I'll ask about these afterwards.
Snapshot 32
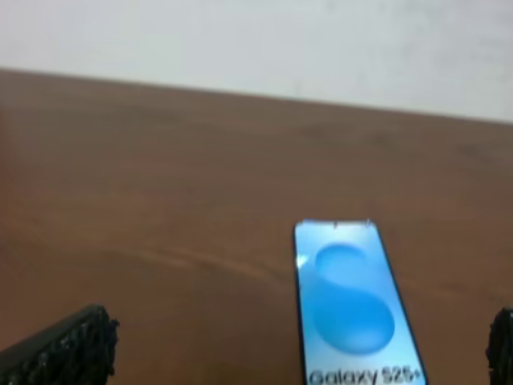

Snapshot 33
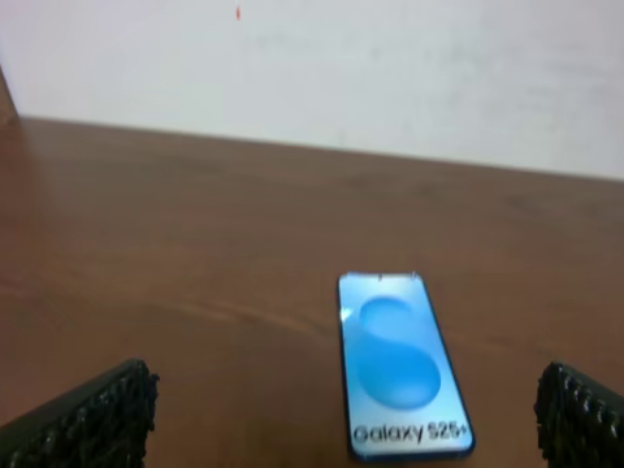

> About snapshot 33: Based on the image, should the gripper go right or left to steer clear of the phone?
left
